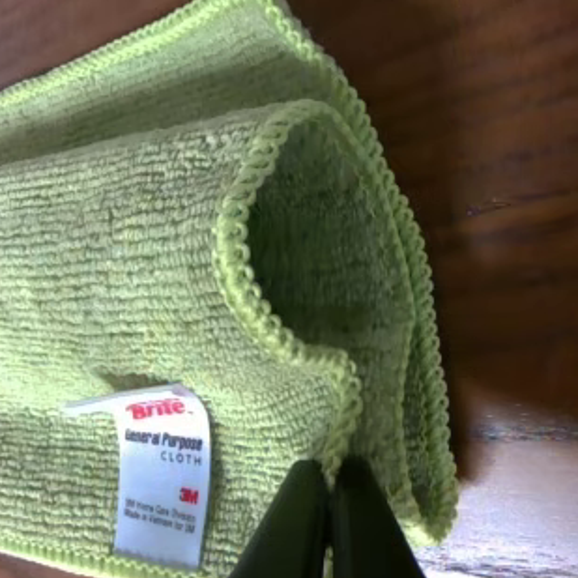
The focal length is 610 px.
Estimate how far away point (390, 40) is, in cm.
11.2
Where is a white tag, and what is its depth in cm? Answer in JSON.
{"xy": [163, 423], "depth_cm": 12.3}
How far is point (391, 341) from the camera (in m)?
0.106
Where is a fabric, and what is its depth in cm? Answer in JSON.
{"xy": [133, 227], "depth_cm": 10.1}
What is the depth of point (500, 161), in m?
0.105
